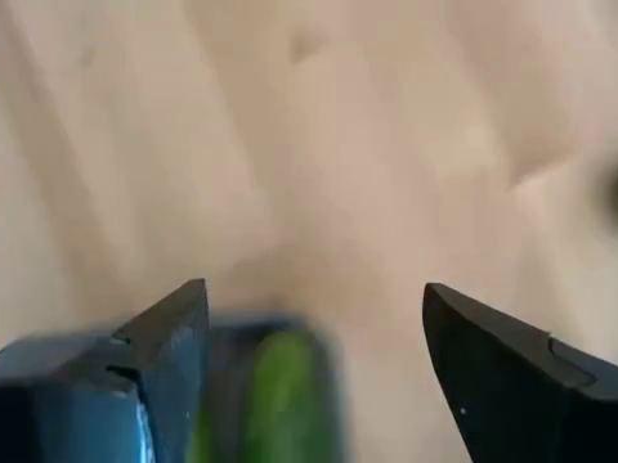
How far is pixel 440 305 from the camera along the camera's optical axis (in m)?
0.097

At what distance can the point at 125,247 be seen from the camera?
0.809ft

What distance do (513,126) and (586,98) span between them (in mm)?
48

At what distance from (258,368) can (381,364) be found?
0.074m

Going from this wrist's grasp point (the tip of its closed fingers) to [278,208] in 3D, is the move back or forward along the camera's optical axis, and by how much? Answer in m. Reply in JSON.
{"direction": "forward", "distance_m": 0.140}

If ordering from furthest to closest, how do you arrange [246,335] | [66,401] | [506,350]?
1. [246,335]
2. [506,350]
3. [66,401]

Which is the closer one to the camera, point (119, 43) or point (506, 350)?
point (506, 350)

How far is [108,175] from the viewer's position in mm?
247

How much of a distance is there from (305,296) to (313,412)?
67mm

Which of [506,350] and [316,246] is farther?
[316,246]

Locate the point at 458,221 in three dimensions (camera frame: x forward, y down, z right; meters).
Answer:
(0.252, -0.006, 0.089)

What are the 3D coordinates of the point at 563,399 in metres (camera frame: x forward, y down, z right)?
(0.063, 0.025, 0.038)

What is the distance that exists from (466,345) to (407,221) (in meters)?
0.169

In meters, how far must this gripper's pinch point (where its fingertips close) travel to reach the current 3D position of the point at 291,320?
0.144

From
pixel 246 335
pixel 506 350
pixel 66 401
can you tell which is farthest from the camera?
pixel 246 335

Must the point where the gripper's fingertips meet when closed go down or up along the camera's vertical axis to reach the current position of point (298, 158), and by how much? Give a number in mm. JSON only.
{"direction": "up", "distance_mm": 62}

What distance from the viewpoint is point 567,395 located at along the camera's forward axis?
0.203ft

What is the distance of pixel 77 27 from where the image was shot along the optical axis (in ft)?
0.814

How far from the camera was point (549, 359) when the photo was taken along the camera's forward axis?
0.230 ft

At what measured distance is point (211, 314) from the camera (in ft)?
0.265

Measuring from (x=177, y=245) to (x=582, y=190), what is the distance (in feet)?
0.803

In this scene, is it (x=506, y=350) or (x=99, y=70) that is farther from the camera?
(x=99, y=70)

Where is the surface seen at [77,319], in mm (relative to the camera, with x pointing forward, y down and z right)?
(245, 53, -139)

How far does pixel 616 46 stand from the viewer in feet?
0.839

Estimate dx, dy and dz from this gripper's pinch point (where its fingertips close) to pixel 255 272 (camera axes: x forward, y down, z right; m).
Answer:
(0.139, 0.005, -0.039)

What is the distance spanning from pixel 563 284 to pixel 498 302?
0.040 m

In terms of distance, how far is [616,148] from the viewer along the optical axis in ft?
0.836
